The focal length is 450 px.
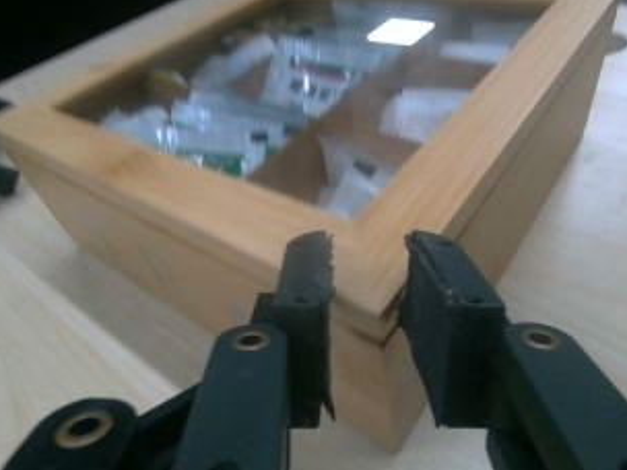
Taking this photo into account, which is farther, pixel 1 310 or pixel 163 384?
pixel 1 310

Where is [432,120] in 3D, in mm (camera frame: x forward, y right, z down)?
(208, 56, -53)

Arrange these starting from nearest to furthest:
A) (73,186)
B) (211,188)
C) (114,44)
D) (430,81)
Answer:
(211,188) → (73,186) → (430,81) → (114,44)

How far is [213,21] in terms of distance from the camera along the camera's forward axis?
28.6 centimetres

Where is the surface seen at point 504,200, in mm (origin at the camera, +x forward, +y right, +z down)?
(162, 70, -12)

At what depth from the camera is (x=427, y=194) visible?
0.128 metres

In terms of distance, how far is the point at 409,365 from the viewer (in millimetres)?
133

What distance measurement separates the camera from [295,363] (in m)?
0.073

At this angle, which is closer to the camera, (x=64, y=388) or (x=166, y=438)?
(x=166, y=438)

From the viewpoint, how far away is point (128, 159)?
0.564 ft

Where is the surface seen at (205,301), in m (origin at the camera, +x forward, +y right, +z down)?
(0.187, -0.045, 0.028)

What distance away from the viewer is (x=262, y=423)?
0.052 meters

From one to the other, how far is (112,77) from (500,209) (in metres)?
0.207

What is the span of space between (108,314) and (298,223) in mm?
159

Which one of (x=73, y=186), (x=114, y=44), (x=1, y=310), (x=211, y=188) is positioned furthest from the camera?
(x=114, y=44)

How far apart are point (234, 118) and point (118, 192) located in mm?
65

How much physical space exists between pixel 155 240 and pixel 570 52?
178 millimetres

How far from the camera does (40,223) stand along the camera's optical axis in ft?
1.017

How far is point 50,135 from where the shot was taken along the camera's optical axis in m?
0.199

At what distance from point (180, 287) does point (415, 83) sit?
5.88 inches

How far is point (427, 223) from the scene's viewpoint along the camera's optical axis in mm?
119

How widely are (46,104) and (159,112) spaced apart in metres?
0.054

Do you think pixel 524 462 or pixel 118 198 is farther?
pixel 118 198
